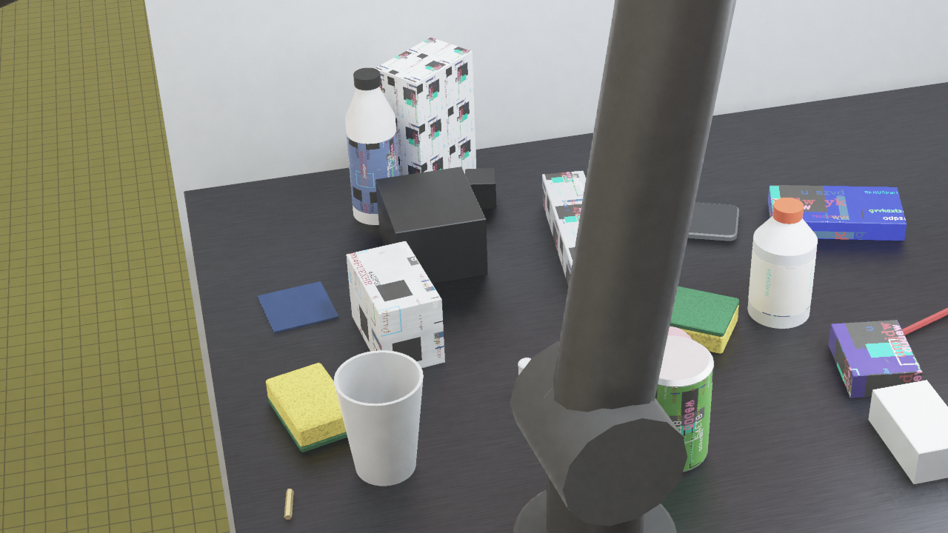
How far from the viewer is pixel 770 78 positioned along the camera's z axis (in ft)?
6.835

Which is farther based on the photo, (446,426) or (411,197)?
(411,197)

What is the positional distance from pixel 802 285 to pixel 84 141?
268.6cm

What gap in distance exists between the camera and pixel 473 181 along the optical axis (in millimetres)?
1831

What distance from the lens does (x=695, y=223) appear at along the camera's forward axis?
179.2 centimetres

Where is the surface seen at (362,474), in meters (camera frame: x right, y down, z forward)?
(-0.103, 0.192, 1.456)

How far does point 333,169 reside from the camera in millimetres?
2007

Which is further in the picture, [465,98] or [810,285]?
[465,98]

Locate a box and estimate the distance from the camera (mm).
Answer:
(435, 222), 1690 mm

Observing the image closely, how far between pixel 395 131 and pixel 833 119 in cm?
58.5

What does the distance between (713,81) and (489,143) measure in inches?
37.57

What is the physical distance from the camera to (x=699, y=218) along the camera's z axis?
180.1 cm

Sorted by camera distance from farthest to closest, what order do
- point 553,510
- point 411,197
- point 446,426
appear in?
point 411,197
point 446,426
point 553,510

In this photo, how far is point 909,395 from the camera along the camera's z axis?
1.480m

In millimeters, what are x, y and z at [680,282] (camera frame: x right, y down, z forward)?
(224, 17, 1711)

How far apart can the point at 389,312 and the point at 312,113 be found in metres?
0.487

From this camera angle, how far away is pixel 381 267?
63.39 inches

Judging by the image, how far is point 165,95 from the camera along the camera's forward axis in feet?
6.230
